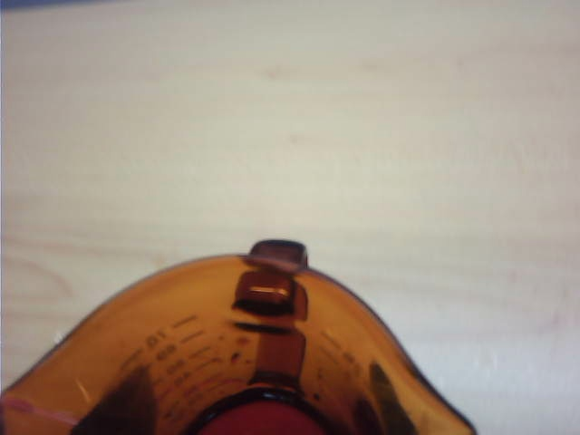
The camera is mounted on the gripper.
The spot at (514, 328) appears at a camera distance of 144 mm.
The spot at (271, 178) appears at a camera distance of 218 mm.
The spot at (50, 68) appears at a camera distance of 361 mm.
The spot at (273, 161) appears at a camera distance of 227 mm.
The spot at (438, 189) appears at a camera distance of 196 mm.
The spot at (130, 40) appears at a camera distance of 382 mm.
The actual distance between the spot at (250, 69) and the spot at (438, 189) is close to 181 mm.
